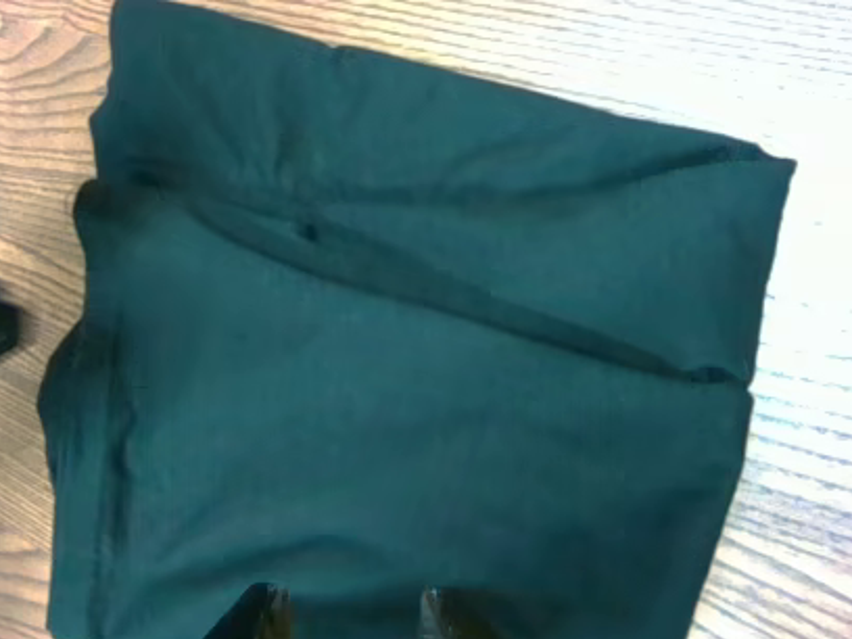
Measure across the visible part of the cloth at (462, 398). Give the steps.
Real span ≈ 30.5 cm
Endpoints: (82, 313), (742, 462)
Span in pixels = √((742 − 82)² + (462 − 313)²) = 677 px
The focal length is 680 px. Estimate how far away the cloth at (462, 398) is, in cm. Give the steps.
Depth = focal length × real span / span in pixels = 680 × 30.5 / 677 = 30.6 cm
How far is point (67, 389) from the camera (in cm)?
35.8
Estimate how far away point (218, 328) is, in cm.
32.4
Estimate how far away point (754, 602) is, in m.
0.249
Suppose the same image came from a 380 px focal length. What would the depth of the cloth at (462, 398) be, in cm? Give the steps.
Depth = focal length × real span / span in pixels = 380 × 30.5 / 677 = 17.1 cm
